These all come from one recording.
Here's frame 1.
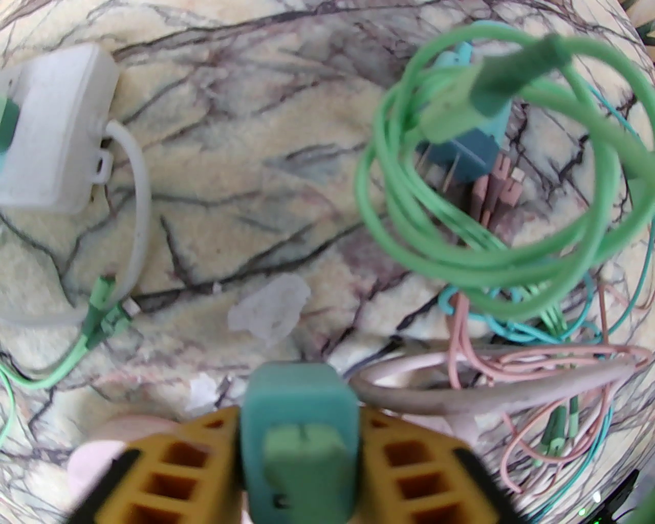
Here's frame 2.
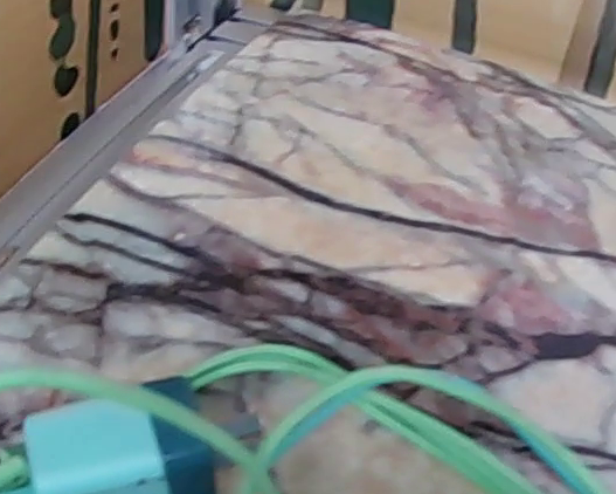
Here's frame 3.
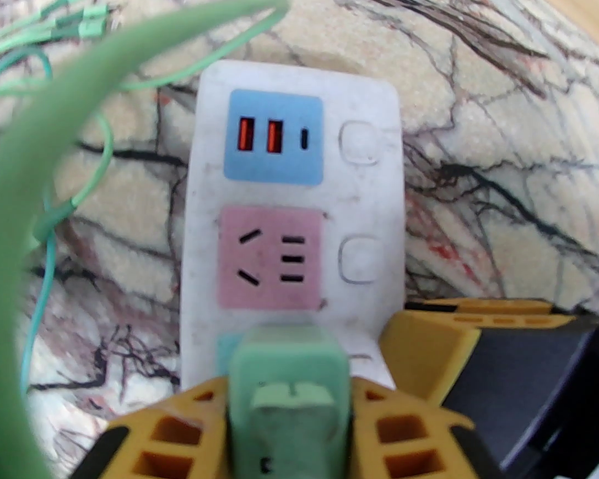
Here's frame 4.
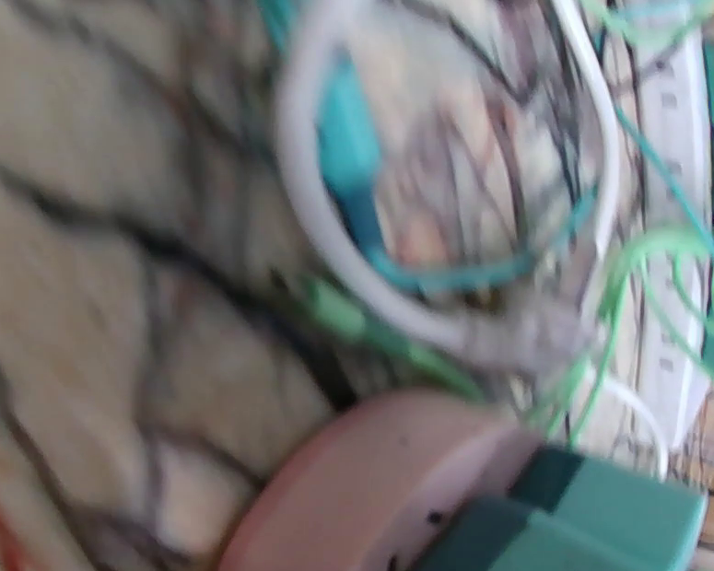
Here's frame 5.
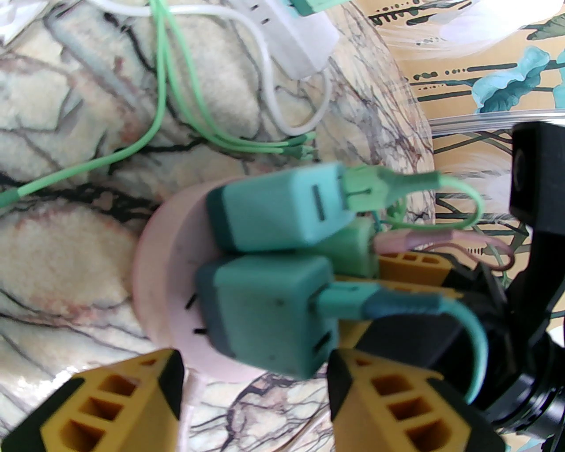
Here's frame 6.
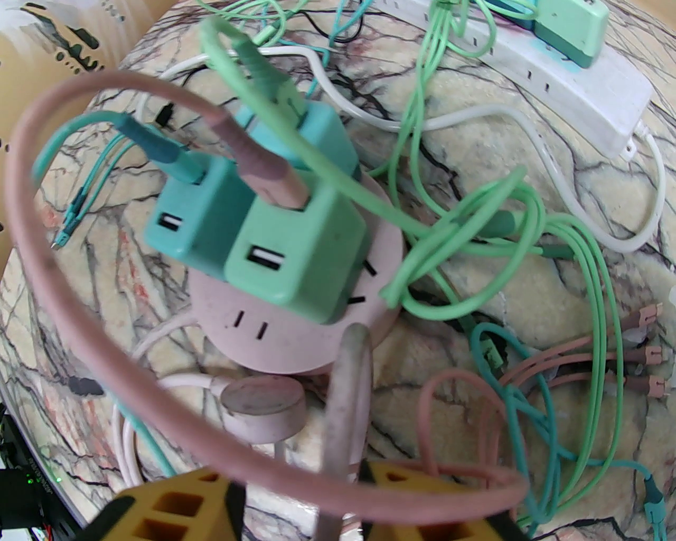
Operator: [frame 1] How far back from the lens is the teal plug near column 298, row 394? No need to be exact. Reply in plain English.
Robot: It's about 7 centimetres away.
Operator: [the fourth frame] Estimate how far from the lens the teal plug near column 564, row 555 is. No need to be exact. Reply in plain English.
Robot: Its depth is about 10 centimetres.
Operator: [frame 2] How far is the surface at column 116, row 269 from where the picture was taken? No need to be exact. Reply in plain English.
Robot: Roughly 28 centimetres from the viewpoint.
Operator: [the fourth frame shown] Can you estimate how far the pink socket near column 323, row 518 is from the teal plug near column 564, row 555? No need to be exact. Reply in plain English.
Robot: Best guess: 5 centimetres.
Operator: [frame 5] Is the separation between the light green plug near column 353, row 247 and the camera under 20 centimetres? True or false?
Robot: True
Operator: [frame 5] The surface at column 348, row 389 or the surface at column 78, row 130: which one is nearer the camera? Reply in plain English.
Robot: That's the surface at column 348, row 389.
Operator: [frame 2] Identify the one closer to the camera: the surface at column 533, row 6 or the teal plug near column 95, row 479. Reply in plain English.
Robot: The teal plug near column 95, row 479, by the look of it.
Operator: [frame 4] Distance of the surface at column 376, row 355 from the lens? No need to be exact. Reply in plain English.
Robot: Roughly 13 centimetres.
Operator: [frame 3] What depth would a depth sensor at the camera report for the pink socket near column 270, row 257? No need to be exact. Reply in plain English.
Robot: I'd estimate 12 centimetres.
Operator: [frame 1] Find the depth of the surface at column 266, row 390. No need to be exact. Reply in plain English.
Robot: About 7 centimetres from the camera.
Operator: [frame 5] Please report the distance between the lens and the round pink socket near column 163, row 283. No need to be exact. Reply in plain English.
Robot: Around 11 centimetres.
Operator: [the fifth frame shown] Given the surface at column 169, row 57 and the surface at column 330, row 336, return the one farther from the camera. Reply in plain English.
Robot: The surface at column 169, row 57 sits farther back.
